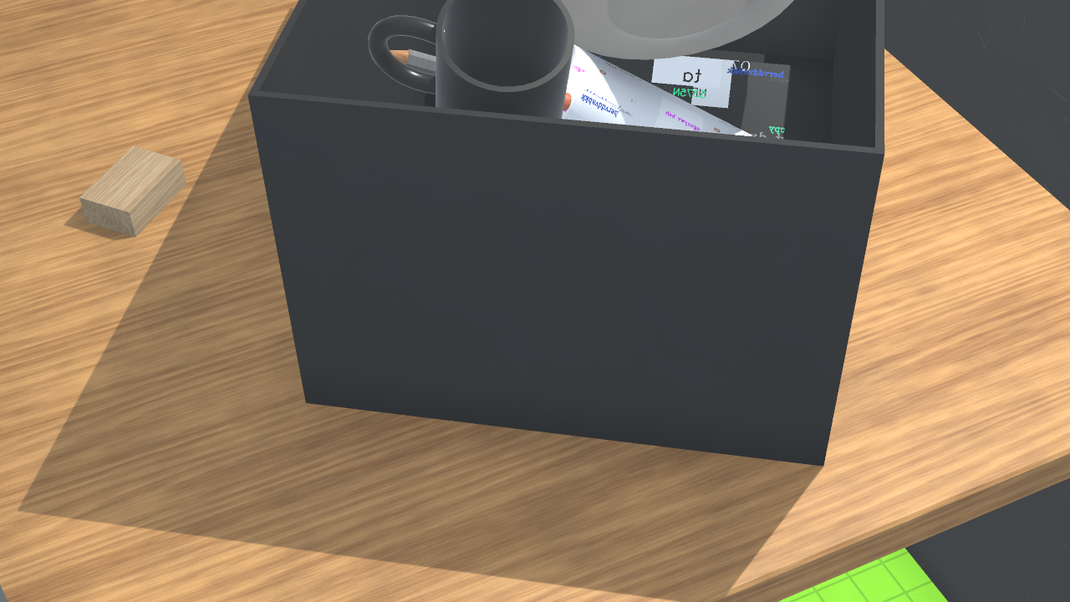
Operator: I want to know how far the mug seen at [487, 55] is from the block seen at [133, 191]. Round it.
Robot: Straight line: 31 cm.
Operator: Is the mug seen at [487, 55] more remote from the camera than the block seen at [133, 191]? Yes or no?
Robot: No.
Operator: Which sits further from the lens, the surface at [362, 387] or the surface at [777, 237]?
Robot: Farther: the surface at [362, 387]
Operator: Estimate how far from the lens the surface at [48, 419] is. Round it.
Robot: It's roughly 83 cm from the lens.
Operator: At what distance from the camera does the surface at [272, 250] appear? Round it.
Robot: Approximately 93 cm.
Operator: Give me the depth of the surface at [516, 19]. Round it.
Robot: About 73 cm.
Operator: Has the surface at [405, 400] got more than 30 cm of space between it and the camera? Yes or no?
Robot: Yes.
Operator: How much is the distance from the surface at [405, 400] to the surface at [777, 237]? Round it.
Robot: It comes to 25 cm.
